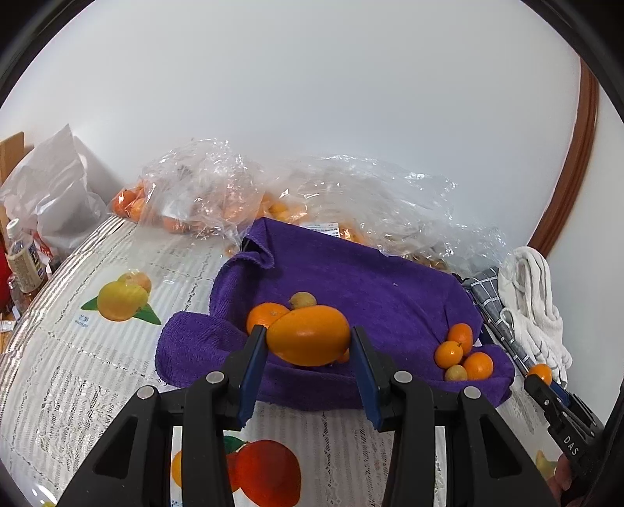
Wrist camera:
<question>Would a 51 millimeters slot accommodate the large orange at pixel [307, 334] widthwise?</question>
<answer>yes</answer>
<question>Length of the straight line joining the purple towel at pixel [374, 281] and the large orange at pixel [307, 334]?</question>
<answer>9.3 inches</answer>
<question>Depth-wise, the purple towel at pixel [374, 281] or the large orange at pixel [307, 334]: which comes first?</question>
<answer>the large orange</answer>
